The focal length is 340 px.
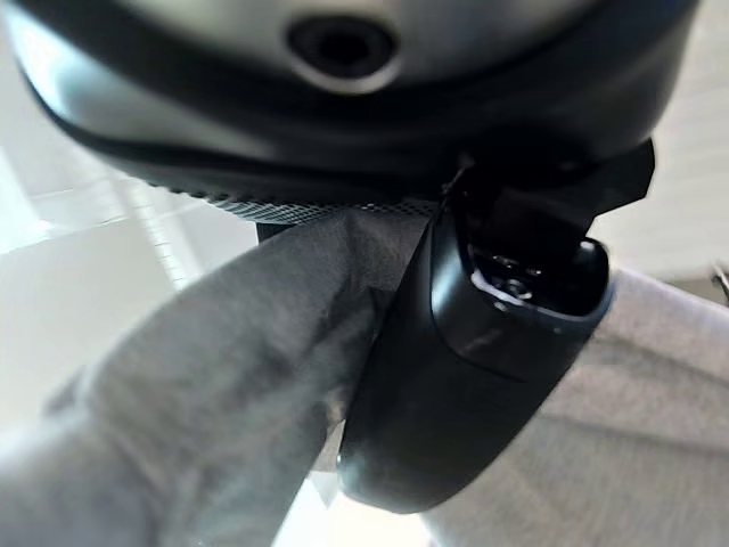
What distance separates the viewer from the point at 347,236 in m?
0.083

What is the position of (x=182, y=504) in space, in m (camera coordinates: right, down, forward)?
(-0.048, 0.052, 0.083)

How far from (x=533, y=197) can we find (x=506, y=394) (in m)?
0.038

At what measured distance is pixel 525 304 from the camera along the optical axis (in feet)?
0.201

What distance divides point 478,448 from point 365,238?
0.054 metres

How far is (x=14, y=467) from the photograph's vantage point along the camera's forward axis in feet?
0.228

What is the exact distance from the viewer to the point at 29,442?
0.073 metres

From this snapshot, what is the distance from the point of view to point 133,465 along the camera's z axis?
0.250ft

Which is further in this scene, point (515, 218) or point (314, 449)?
point (314, 449)

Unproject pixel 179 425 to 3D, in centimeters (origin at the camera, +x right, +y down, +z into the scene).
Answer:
(-4.6, 3.1, 7.8)

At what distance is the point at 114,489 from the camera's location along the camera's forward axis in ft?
0.249

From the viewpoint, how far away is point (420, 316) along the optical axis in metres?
0.071

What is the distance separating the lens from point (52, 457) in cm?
7.1

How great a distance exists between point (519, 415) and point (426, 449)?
0.022 m

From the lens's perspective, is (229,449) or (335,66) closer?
(335,66)

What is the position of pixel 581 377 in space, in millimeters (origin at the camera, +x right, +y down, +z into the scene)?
(48, 22, 82)

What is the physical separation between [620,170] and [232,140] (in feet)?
0.235

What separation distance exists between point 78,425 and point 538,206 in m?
0.104

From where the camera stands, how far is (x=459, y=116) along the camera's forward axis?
61 millimetres

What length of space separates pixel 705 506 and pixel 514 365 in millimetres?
72
